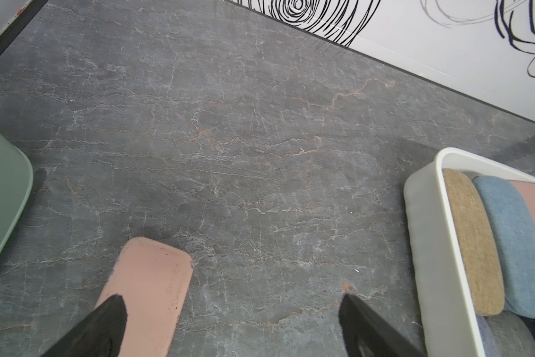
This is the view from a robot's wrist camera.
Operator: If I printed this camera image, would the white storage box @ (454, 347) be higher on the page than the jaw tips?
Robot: No.
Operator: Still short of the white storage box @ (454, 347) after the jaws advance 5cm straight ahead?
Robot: Yes.
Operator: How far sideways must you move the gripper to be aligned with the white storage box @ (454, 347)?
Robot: My estimate is 215mm to the right.
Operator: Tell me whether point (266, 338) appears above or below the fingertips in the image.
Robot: In the image, point (266, 338) is below the fingertips.
